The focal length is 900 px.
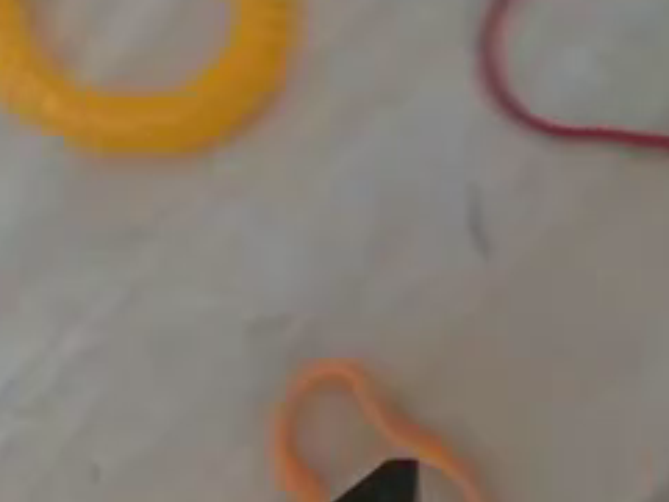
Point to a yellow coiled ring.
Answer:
[117, 6]

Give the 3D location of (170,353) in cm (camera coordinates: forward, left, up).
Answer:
(15.3, 2.6, -1.7)

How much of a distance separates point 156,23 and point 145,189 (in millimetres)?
26

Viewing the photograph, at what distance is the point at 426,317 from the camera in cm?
15.1

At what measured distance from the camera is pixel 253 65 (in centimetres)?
15.0

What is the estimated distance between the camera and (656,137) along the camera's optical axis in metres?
0.148

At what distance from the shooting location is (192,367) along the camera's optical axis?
153 millimetres

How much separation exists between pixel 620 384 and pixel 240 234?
0.069 meters

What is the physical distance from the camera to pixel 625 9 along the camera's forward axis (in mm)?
148

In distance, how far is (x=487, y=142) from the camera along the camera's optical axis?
0.491ft

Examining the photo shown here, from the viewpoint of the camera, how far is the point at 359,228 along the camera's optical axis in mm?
151

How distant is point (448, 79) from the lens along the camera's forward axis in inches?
5.90

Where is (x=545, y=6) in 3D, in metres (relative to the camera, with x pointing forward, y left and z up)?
(0.149, -0.035, 0.040)

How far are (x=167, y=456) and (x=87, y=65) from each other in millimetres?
64

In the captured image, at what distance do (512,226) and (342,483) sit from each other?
5.2 cm
